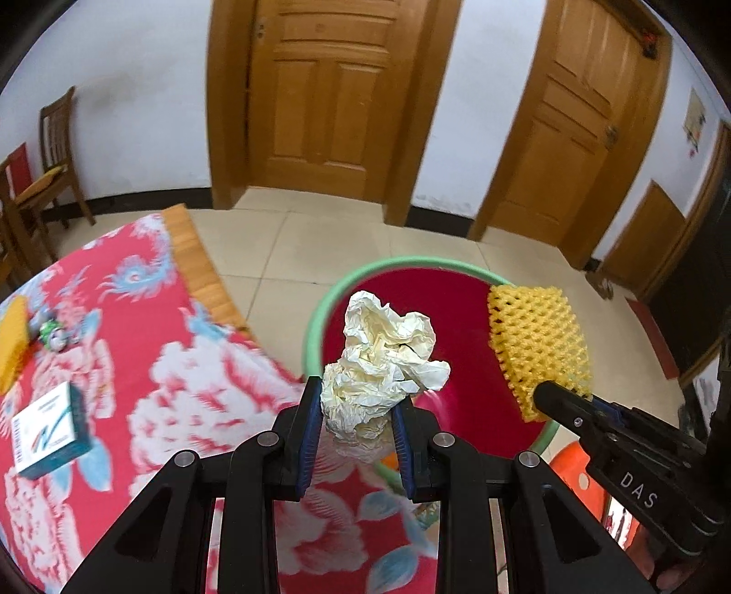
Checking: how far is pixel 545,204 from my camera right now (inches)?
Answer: 54 in
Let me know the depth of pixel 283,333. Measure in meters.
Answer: 0.86 m
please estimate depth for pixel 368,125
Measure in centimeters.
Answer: 116 cm
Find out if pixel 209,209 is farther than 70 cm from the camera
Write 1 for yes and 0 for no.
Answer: 1
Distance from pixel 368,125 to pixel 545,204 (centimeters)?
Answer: 115 cm
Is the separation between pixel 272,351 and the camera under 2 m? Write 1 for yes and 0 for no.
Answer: 1
